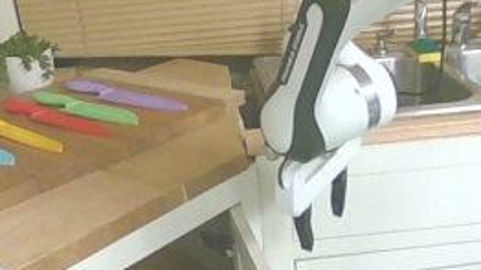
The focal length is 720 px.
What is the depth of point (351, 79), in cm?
88.4
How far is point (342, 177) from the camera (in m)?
1.126
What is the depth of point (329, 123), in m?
0.860
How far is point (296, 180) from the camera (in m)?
0.993
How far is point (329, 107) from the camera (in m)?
0.858
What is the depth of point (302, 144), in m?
0.855
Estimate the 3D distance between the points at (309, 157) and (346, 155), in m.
0.240
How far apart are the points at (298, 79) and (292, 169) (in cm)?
19.9
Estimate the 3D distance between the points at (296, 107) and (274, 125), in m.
0.047
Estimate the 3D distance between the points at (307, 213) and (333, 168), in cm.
7.9
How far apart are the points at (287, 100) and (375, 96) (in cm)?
11.9
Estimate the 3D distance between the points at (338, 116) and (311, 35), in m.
0.125
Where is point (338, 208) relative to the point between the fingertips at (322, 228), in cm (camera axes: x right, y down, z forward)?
2.8, -3.1, 1.5
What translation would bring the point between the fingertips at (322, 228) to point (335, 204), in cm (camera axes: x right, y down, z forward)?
2.2, -3.7, 1.6
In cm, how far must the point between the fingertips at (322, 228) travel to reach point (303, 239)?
4.9
